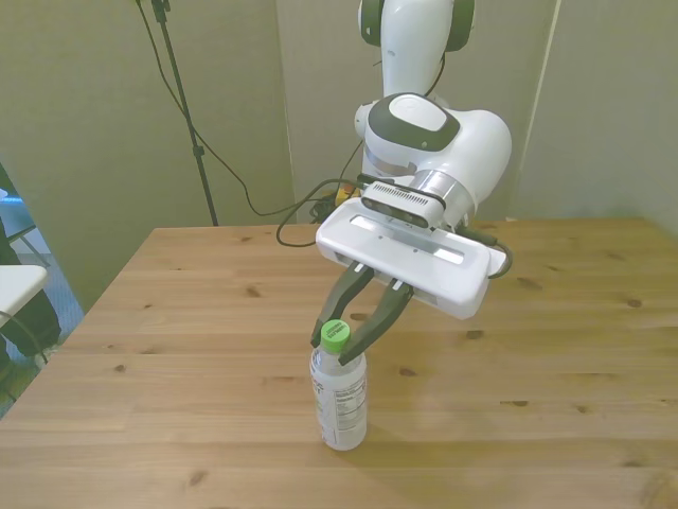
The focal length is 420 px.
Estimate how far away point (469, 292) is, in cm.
38.8
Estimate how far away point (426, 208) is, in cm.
44.5
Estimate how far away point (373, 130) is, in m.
0.497
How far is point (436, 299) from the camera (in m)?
0.426
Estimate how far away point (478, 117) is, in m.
0.503
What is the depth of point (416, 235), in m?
0.451
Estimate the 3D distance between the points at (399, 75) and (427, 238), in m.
0.319
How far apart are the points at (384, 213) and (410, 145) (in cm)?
8.4
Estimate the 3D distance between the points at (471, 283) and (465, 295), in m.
0.014
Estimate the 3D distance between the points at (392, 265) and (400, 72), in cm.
35.3
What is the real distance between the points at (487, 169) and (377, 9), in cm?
43.1
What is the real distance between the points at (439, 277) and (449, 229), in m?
0.066
